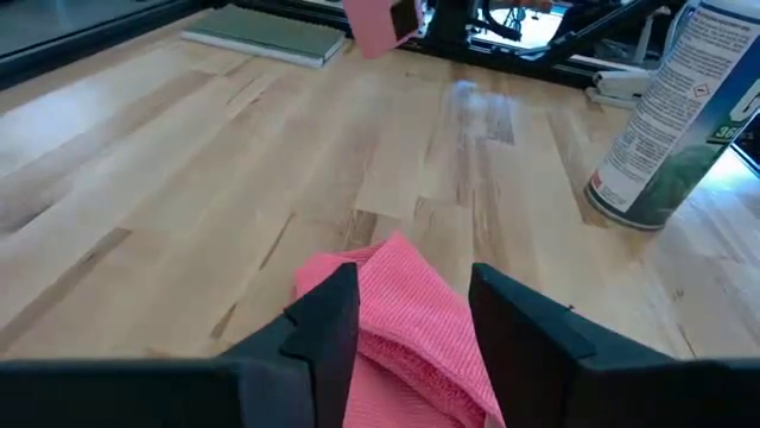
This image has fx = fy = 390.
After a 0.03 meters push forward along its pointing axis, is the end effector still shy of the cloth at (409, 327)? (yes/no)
Yes.
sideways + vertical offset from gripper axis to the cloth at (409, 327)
0.001 meters right; 0.049 meters down.
